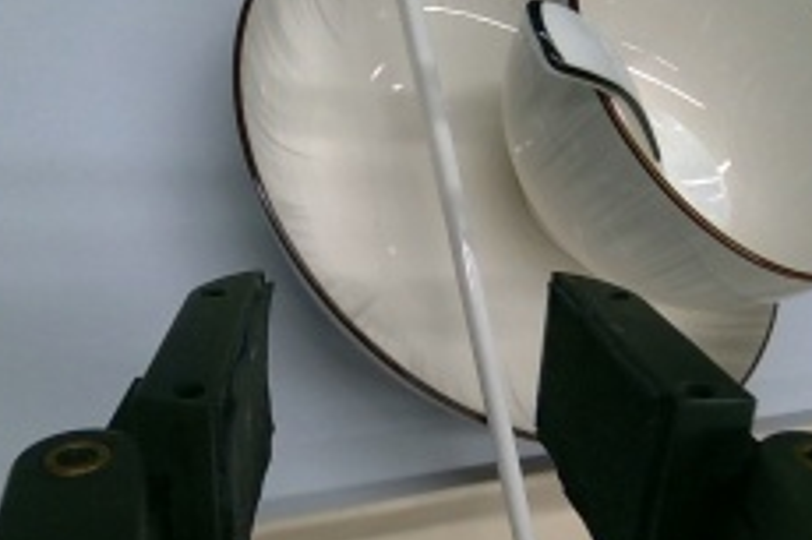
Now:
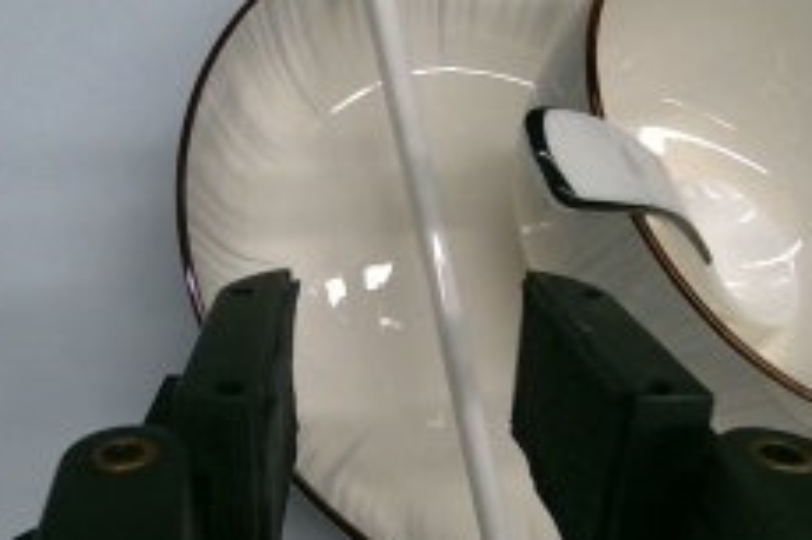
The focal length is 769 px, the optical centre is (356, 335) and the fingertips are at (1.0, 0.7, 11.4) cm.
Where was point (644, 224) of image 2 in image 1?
[610, 105]
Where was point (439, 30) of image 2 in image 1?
out of view
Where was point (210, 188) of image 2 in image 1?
[258, 85]
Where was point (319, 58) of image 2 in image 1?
out of view
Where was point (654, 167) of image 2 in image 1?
[619, 60]
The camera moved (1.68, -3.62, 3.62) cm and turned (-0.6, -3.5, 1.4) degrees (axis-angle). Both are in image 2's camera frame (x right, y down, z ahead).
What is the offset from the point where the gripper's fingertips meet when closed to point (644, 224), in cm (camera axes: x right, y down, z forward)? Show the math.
In image 1: (610, 105)
Lens distortion: small
With the camera's turn undone = (610, 105) rotated by (0.6, 3.5, -1.4) degrees = (658, 84)
Parallax in y = 84 - 224 = -140 px
Pixels from centre = 84 - 335 = -251 px
Depth = (focal length · move down - pixels from centre · move ahead) / parallax = (769 · (-3.62) - (-251) · 3.62) / (-140) = (-2783.78 - (-908.62)) / (-140) = -1875.16 / (-140) = 13.4 cm
Right of the camera = (x - centre x) · depth / focal length = (644 - 356) · 13.4 / 769 = 5.0 cm
Down from the camera = (y - centre y) · depth / focal length = (224 - 335) · 13.4 / 769 = -1.9 cm
Offset = (right, down, depth) - fingertips = (5.0, -1.9, 13.4) - (1.0, 0.7, 11.4) = (4.0, -2.6, 2.0) cm
Is that point where the fingertips would close? no
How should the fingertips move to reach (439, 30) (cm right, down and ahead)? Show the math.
In image 1: out of view, so can't triangulate
Depth by eye ≈ 21.5 cm
Right of the camera = (x - centre x) · depth / focal length = (439 - 356) · 21.5 / 769 = 2.3 cm
Down from the camera = (y - centre y) · depth / focal length = (30 - 335) · 21.5 / 769 = -8.5 cm
Offset = (right, down, depth) - fingertips = (2.3, -8.5, 21.5) - (1.0, 0.7, 11.4) = (1.3, -9.2, 10.1) cm
Is that point where the fingertips would close? no
